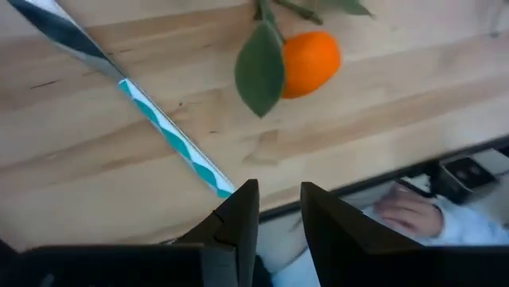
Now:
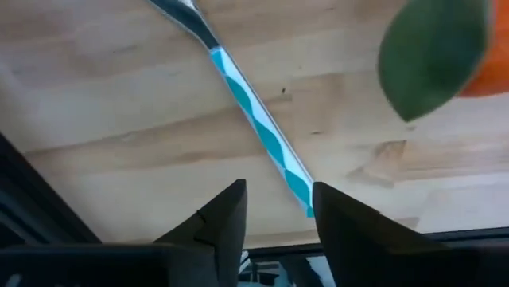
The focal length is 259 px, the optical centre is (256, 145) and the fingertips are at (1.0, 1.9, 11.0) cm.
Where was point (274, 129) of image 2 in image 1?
[179, 133]
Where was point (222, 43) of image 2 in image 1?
[127, 75]
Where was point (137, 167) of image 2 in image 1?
[67, 179]
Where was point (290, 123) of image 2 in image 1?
[191, 127]
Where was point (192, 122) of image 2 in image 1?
[110, 135]
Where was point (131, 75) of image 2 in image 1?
[52, 104]
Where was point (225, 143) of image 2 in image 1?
[141, 148]
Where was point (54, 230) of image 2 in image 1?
out of view
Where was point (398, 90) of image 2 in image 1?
[250, 97]
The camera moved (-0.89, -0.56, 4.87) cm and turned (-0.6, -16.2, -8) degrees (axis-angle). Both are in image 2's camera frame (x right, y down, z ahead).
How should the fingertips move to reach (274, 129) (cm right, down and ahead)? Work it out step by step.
Match in image 1: (179, 133)
Lens distortion: small
With the camera's turn undone = (179, 133) rotated by (0.6, 16.2, 8) degrees = (257, 126)
Parallax in x = 257 - 274 = -17 px
Pixels from centre = 257 - 256 = 1 px
Depth = (focal length * move right - pixels from centre * move ahead) / parallax = (259 * (-0.89) - 1 * 4.87) / (-17) = (-230.51 - 4.87) / (-17) = -235.38 / (-17) = 13.8 cm
Right of the camera = (x - centre x) * depth / focal length = (274 - 256) * 13.8 / 259 = 1.0 cm
Down from the camera = (y - centre y) * depth / focal length = (129 - 145) * 13.8 / 259 = -0.9 cm
Offset = (right, down, depth) - fingertips = (1.0, -0.9, 13.8) - (1.0, 1.9, 11.0) = (0.0, -2.8, 2.8) cm
Between the fingers? no
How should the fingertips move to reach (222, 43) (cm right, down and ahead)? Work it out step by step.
Match in image 1: (127, 75)
Lens distortion: small
With the camera's turn undone = (127, 75) rotated by (0.6, 16.2, 8) degrees = (218, 67)
Parallax in y = 67 - 43 = 24 px
Pixels from centre = 67 - 145 = -78 px
Depth = (focal length * move down - pixels from centre * move ahead) / parallax = (259 * (-0.56) - (-78) * 4.87) / 24 = (-145.04 - (-379.86)) / 24 = 234.82 / 24 = 9.8 cm
Right of the camera = (x - centre x) * depth / focal length = (222 - 256) * 9.8 / 259 = -1.3 cm
Down from the camera = (y - centre y) * depth / focal length = (43 - 145) * 9.8 / 259 = -3.9 cm
Offset = (right, down, depth) - fingertips = (-1.3, -3.9, 9.8) - (1.0, 1.9, 11.0) = (-2.3, -5.8, -1.2) cm
Between the fingers? no
